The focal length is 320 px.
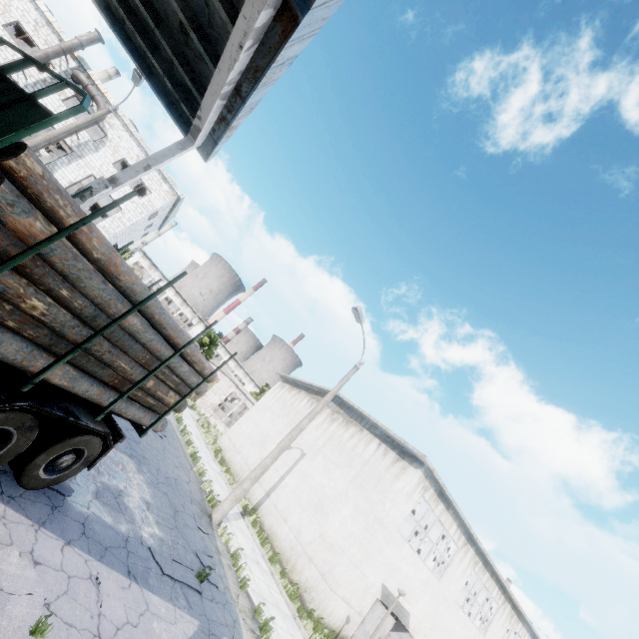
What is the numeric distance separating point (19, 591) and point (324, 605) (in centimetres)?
1299

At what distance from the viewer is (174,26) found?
7.63 meters

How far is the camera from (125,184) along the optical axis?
907 cm

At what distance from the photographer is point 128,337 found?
17.2 ft

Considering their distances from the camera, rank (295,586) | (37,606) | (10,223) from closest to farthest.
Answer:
1. (10,223)
2. (37,606)
3. (295,586)

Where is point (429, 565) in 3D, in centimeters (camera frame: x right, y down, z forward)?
(1374, 3064, 3978)

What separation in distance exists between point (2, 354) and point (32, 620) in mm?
3279

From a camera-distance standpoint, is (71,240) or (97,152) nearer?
(71,240)

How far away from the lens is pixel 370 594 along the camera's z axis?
1458 cm

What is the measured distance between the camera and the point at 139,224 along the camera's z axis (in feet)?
89.3

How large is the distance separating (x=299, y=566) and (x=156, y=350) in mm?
14330

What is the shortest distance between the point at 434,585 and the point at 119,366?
66.7 feet

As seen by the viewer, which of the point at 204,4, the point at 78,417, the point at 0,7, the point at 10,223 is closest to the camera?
the point at 10,223

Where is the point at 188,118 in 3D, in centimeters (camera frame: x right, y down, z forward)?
(-403, -617, 980)

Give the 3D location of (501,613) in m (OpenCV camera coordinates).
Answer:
(12.21, 19.70, 21.41)

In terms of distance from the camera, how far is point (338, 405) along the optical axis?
22.2 m

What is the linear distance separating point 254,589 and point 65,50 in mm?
31632

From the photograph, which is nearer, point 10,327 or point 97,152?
point 10,327

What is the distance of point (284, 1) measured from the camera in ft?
16.5

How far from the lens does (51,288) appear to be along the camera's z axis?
389cm

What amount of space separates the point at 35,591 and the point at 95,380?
9.15 ft

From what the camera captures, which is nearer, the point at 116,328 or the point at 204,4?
the point at 116,328

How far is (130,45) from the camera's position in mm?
9062
